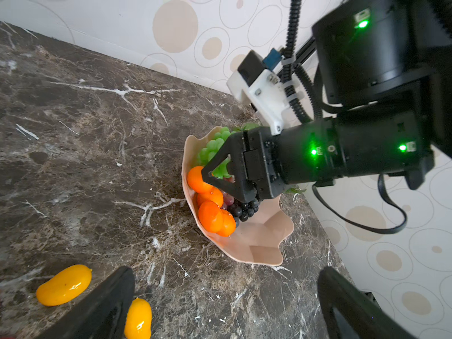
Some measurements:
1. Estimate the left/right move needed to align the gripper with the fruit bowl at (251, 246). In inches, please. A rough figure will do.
About 2 in to the right, I think.
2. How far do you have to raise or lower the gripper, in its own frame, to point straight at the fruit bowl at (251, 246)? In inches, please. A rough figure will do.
It's 7 in down.
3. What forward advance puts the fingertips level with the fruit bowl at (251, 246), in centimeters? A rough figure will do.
About 18 cm, forward only.
